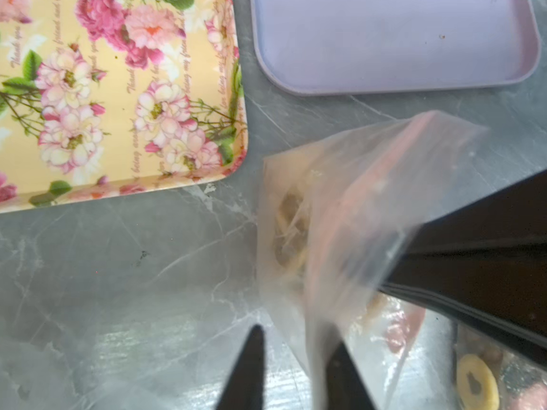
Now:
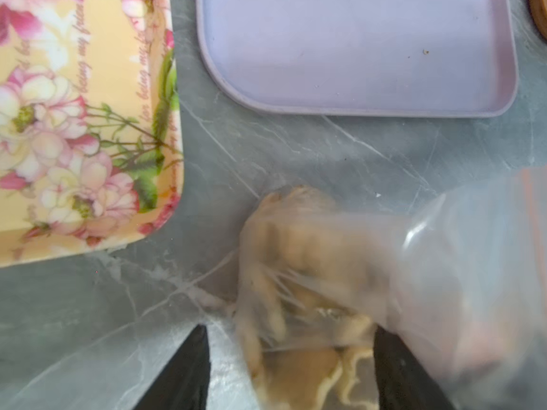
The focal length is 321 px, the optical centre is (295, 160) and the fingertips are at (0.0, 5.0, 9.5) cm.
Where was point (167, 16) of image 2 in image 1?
[234, 38]
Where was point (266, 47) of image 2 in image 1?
[304, 51]
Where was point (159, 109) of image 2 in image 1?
[231, 99]
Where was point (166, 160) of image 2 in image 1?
[237, 131]
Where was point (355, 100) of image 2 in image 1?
[378, 81]
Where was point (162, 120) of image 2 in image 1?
[234, 105]
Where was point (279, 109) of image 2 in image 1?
[313, 91]
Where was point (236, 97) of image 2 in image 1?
[283, 87]
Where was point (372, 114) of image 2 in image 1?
[393, 90]
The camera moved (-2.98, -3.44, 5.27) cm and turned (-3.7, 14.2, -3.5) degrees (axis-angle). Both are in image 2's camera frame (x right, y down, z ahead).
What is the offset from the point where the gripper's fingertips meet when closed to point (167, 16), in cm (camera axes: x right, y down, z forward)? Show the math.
Same point in image 1: (234, 38)
Lens distortion: small, but non-square pixels can throw off triangulation
Depth ≈ 13.5 cm
Right of the camera ≈ -5.4 cm
Down from the camera ≈ -5.7 cm
Offset = (right, down, depth) − fingertips = (-5.4, -5.7, 13.5) − (0.0, 5.0, 9.5) = (-5.4, -10.7, 4.0) cm
Between the fingers? no
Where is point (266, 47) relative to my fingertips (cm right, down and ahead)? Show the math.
Same point in image 1: (304, 51)
Lens distortion: small
Without the rotation = (304, 51) rotated by (3.7, -14.2, 3.5) degrees = (230, 23)
Disparity in x = 230 − 266 = -36 px
Pixels from centre = 230 − 295 = -65 px
Depth = (focal length × move right − pixels from centre × move ahead) ÷ disparity = (321 × (-2.98) − (-65) × 5.27) ÷ (-36) = (-956.58 − (-342.55)) ÷ (-36) = -614.03 ÷ (-36) = 17.1 cm
Right of the camera ≈ -1.5 cm
Down from the camera ≈ -5.6 cm
Offset = (right, down, depth) − fingertips = (-1.5, -5.6, 17.1) − (0.0, 5.0, 9.5) = (-1.5, -10.6, 7.6) cm
Between the fingers? no
